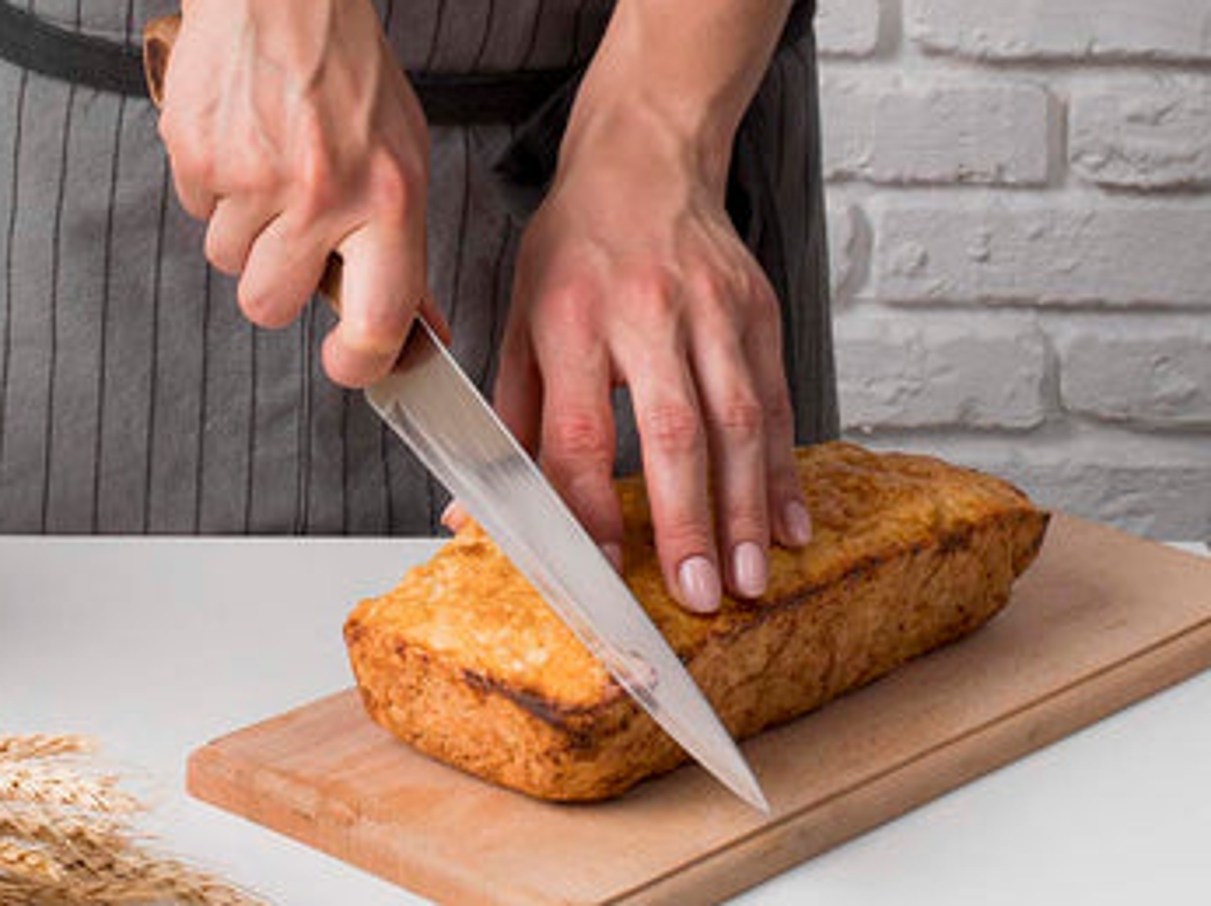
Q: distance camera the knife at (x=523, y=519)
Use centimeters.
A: Estimated at 114.6 centimeters.
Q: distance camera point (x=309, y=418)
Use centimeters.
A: Estimated at 142.9 centimeters.
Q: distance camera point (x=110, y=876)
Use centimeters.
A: Estimated at 102.7 centimeters.
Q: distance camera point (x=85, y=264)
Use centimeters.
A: Estimated at 142.2 centimeters.
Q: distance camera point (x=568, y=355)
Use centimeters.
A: Estimated at 124.5 centimeters.
